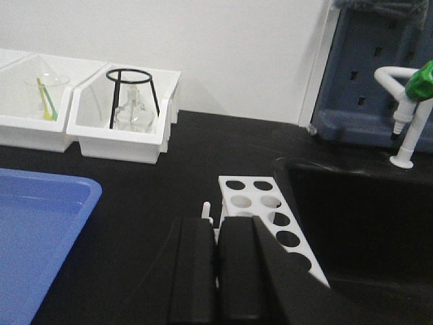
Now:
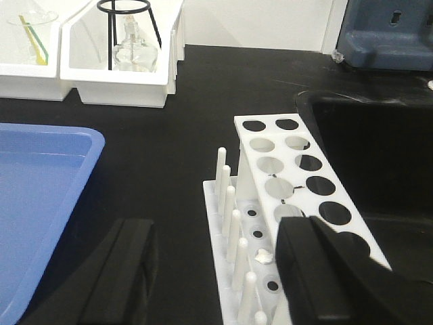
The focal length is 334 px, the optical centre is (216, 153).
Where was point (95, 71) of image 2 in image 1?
[98, 129]
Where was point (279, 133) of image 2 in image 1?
[256, 193]
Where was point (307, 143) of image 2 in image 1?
[279, 203]
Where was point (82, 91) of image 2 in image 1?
[84, 144]
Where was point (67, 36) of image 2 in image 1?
[78, 98]
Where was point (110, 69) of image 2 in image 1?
[111, 128]
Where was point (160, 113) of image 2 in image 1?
[153, 168]
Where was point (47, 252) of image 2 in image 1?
[45, 287]
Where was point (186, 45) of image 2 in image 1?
[179, 111]
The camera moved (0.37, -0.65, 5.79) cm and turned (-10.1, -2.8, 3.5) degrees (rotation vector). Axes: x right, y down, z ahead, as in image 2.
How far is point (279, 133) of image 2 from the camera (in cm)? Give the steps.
Same point in image 1: (256, 193)
Lens distortion: small
Without the rotation = (256, 193) rotated by (10.1, 2.8, -3.5) degrees = (273, 131)
Disparity in x = 273 - 279 = -6 px, too small to triangulate
Depth by eye ~ 32.0 cm
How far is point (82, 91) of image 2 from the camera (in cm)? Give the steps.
Same point in image 1: (84, 144)
Lens distortion: small
Without the rotation = (84, 144) rotated by (10.1, 2.8, -3.5) degrees = (98, 93)
Disparity in x = 98 - 82 = 16 px
Pixels from centre = 98 - 216 = -118 px
Depth = (focal length * move right - pixels from centre * move ahead) / disparity = (334 * 0.37 - (-118) * 5.79) / 16 = (123.58 - (-683.22)) / 16 = 806.8 / 16 = 50.4 cm
